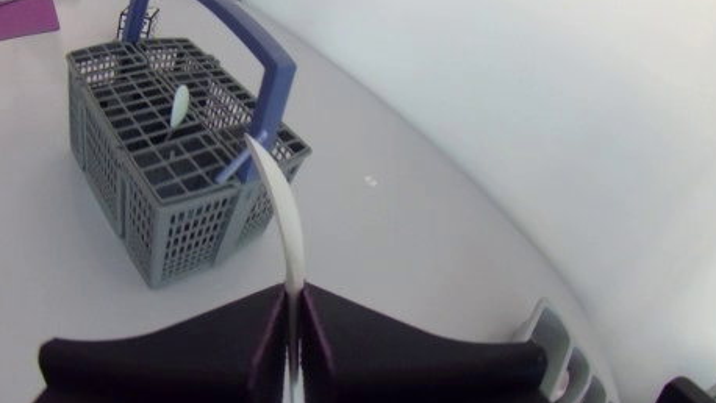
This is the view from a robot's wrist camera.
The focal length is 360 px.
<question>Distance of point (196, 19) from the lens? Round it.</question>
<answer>It's roughly 67 cm from the lens.</answer>
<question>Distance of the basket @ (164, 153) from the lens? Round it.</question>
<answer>It's roughly 22 cm from the lens.</answer>
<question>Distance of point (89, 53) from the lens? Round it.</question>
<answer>It's roughly 24 cm from the lens.</answer>
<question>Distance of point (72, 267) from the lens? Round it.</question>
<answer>It's roughly 23 cm from the lens.</answer>
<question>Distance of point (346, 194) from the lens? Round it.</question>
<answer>It's roughly 49 cm from the lens.</answer>
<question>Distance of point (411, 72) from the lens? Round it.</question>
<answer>It's roughly 73 cm from the lens.</answer>
